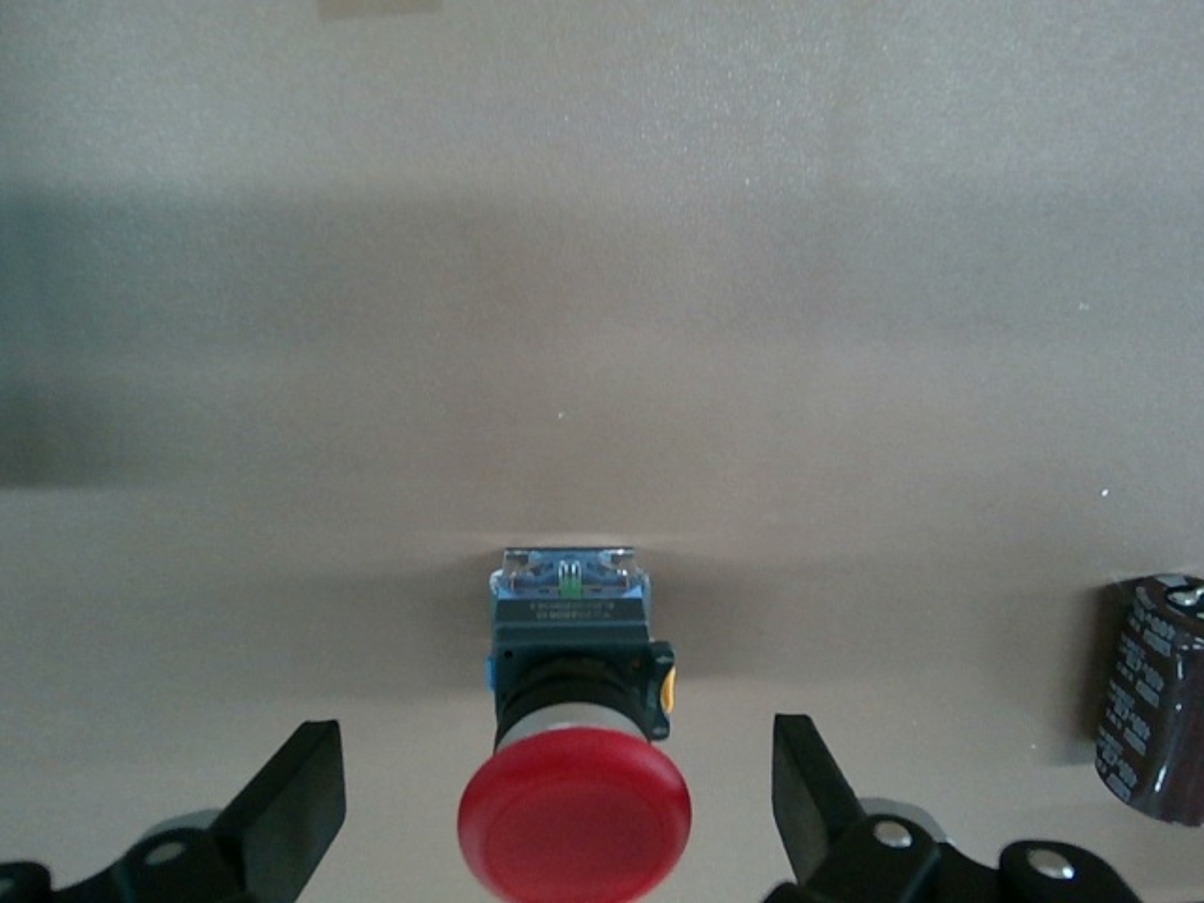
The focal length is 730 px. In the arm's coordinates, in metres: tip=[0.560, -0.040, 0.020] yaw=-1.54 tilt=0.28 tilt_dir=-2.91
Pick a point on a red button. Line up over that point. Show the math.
Red button: at (574, 817)
Going straight down, the gripper lands at: (561, 655)
Offset right in the image ≈ 0.003 m
Offset up in the image ≈ 0.025 m, ignoring height (the point only appears below the landing spot because of the viewpoint)
Image right, in the arm's axes = (cos(yaw), sin(yaw)) = (cos(-1.54), sin(-1.54)) = (0.031, -1.000)
Image up, in the arm's axes = (-sin(yaw), cos(yaw)) = (1.000, 0.031)
Move = offset right × image right + offset up × image up = 0.003 × (0.031, -1.000) + 0.025 × (1.000, 0.031) = (0.025, -0.002) m
Target = tip + move = (0.560, -0.040) + (0.025, -0.002) = (0.585, -0.042) m
Length of the move = √(0.025² + (-0.002)²) = 0.025 m
Lined up before the move (within 0.02 m)? 0.025 ≥ 0.02, so no
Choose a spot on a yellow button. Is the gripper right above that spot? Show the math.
Yellow button: at (670, 678)
Going straight down, the gripper lands at: (561, 655)
Offset right in the image ≈ 0.023 m
Offset up in the image ≈ 0.021 m, ignoring height (the point only appears below the landing spot because of the viewpoint)
Image right, in the arm's axes = (cos(yaw), sin(yaw)) = (cos(-1.54), sin(-1.54)) = (0.031, -1.000)
Image up, in the arm's axes = (-sin(yaw), cos(yaw)) = (1.000, 0.031)
Move = offset right × image right + offset up × image up = 0.023 × (0.031, -1.000) + 0.021 × (1.000, 0.031) = (0.022, -0.022) m
Target = tip + move = (0.560, -0.040) + (0.022, -0.022) = (0.582, -0.062) m
Length of the move = √(0.022² + (-0.022)²) = 0.031 m
Lined up (within 0.02 m)? 0.031 ≥ 0.02, so no
